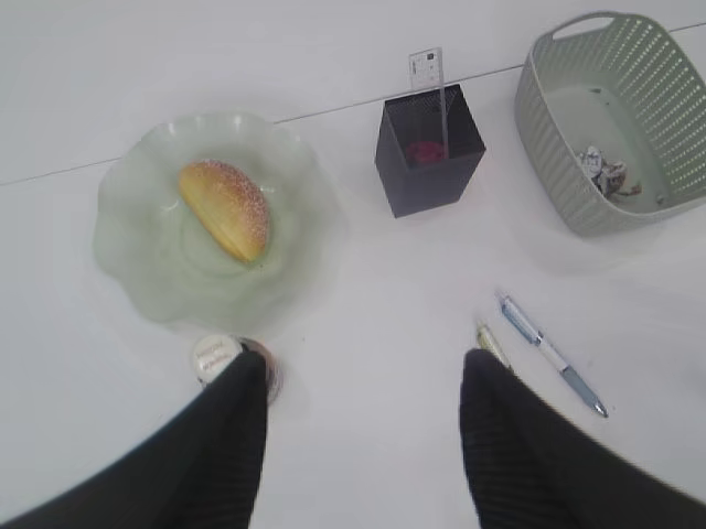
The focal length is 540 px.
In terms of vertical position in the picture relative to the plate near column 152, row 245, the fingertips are further down.
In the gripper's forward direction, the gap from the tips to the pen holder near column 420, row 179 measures 370 mm.
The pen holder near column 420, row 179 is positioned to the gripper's right.
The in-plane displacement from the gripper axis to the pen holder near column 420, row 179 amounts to 55 mm right and 44 mm down.
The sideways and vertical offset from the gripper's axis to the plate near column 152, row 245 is 198 mm left and 114 mm down.
